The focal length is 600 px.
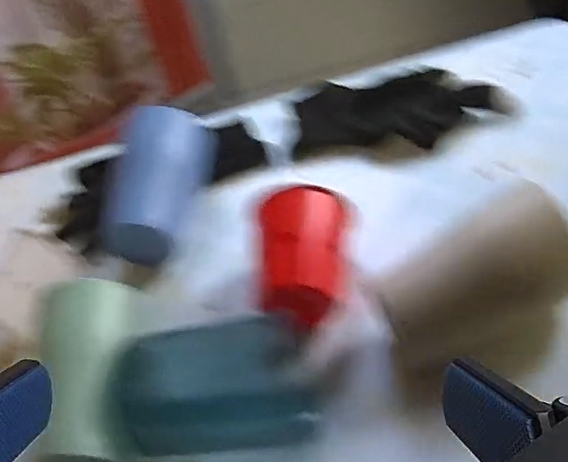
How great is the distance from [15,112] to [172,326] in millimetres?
781

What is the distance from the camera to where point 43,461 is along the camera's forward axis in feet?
0.94

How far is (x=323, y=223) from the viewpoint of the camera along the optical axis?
35.8 centimetres

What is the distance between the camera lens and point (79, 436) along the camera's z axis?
286 mm

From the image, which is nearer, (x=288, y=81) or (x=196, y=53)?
(x=196, y=53)

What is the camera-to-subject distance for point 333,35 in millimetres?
1479

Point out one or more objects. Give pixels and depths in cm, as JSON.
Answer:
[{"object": "green cup", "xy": [83, 369], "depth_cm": 30.9}, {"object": "teal cup", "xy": [218, 381], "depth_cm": 28.5}, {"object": "red cup", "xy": [304, 254], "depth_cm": 34.5}, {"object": "blue cup", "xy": [156, 193], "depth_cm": 41.9}, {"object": "beige cup", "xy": [488, 279], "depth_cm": 29.2}]

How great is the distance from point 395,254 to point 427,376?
9.6 centimetres

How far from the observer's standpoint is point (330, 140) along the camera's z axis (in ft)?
1.59

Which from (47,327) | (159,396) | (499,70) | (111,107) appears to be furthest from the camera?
(111,107)

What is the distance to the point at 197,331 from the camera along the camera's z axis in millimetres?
304

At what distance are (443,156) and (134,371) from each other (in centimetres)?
27.9

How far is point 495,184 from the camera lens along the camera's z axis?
0.42 meters

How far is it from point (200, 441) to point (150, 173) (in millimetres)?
207

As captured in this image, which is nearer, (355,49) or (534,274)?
(534,274)

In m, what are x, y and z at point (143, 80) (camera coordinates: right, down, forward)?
(-0.268, -0.290, 1.138)

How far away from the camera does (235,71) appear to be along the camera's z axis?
58.77 inches

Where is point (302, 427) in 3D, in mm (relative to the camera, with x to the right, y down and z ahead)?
(10, 96, 291)
